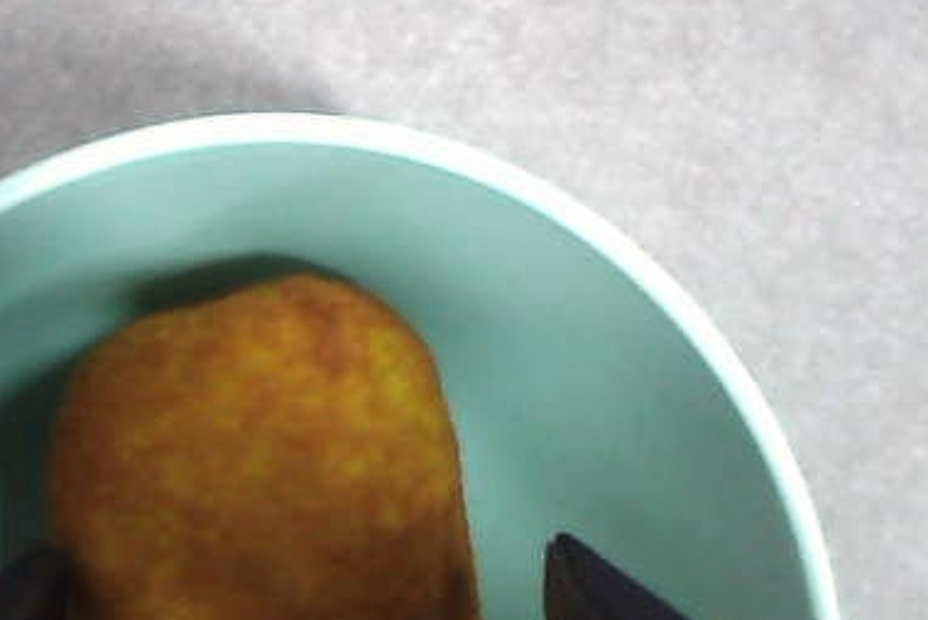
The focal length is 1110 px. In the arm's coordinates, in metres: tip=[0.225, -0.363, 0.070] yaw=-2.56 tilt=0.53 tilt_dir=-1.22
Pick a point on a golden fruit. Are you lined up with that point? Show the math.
Golden fruit: at (260, 559)
Going straight down, the gripper lands at: (319, 572)
Gap right in the image ≈ -0.007 m
Gap up in the image ≈ 0.001 m
Image right, in the arm's axes = (cos(yaw), sin(yaw)) = (cos(-2.56), sin(-2.56)) = (-0.836, -0.549)
Image up, in the arm's axes = (-sin(yaw), cos(yaw)) = (0.549, -0.836)
Move = gap right * image right + gap up * image up = -0.007 * (-0.836, -0.549) + 0.001 * (0.549, -0.836) = (0.006, 0.003) m
New position = tip + move = (0.225, -0.363) + (0.006, 0.003) = (0.231, -0.360) m
Length of the move = sqrt(0.006^2 + 0.003^2) = 0.007 m
Lined up (within 0.02 m)? 0.007 < 0.02, so yes
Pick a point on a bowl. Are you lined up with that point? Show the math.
Bowl: at (681, 427)
Going straight down, the gripper lands at: (319, 572)
Gap right in the image ≈ 0.043 m
Gap up in the image ≈ 0.016 m
Image right, in the arm's axes = (cos(yaw), sin(yaw)) = (cos(-2.56), sin(-2.56)) = (-0.836, -0.549)
Image up, in the arm's axes = (-sin(yaw), cos(yaw)) = (0.549, -0.836)
Move = gap right * image right + gap up * image up = 0.043 * (-0.836, -0.549) + 0.016 * (0.549, -0.836) = (-0.027, -0.037) m
New position = tip + move = (0.225, -0.363) + (-0.027, -0.037) = (0.198, -0.400) m
Length of the move = sqrt((-0.027)^2 + (-0.037)^2) = 0.046 m
Lined up (within 0.02 m)? 0.046 >= 0.02, so no
